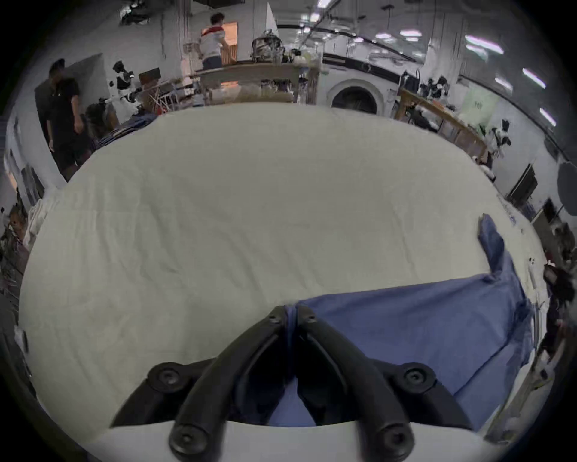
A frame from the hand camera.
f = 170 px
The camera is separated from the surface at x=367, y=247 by 20 cm.
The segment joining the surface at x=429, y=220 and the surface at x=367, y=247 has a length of 16 cm.
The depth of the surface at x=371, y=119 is 54 cm.
